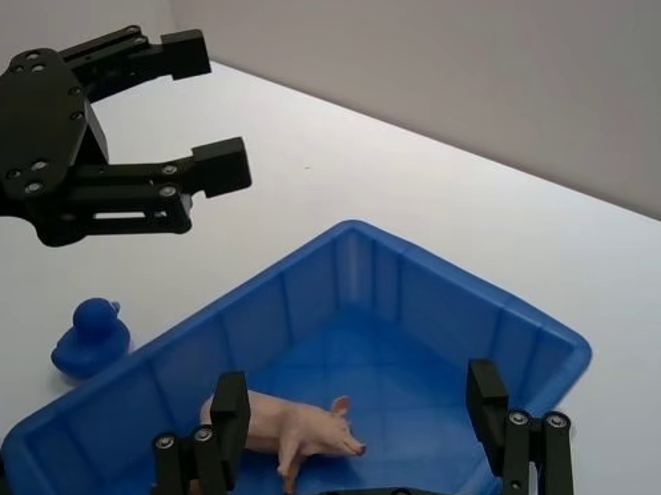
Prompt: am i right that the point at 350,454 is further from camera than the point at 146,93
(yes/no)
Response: No.

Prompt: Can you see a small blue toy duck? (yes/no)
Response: Yes.

